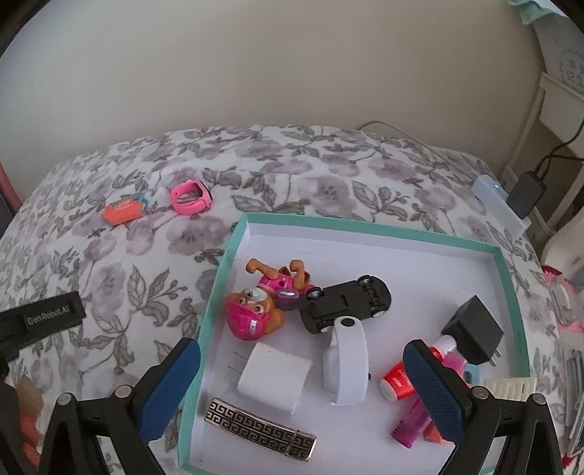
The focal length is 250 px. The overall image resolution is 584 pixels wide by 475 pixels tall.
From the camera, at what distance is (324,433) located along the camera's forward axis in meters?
0.14

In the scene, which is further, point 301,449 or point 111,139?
point 111,139

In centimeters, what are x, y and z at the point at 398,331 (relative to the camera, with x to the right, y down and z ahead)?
(9.2, 7.9, 18.5)

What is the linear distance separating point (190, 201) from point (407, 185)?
298mm

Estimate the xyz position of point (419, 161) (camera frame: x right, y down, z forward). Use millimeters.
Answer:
(213, -135, 363)

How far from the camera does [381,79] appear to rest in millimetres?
373

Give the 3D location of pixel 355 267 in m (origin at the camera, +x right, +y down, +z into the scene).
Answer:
(0.061, 0.028, 0.229)

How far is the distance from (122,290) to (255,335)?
0.566ft

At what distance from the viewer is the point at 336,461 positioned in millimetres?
119

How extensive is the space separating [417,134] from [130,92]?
657 millimetres

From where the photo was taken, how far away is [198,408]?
14.1cm

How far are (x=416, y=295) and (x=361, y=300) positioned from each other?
0.225ft

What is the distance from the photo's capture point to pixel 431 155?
0.38 m

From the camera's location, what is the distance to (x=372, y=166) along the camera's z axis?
34.3 cm

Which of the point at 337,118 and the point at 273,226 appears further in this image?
the point at 337,118

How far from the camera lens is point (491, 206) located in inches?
11.35

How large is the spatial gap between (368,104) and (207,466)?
56.7cm

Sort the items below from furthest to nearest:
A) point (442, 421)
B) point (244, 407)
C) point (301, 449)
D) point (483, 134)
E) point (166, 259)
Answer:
point (483, 134) → point (166, 259) → point (244, 407) → point (301, 449) → point (442, 421)

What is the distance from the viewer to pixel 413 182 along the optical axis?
0.32m

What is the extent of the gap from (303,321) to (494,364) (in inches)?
7.32

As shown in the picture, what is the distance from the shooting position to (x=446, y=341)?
15.8 centimetres

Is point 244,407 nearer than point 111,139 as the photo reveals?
Yes

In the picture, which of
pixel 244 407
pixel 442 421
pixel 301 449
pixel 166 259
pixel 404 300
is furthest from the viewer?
pixel 166 259
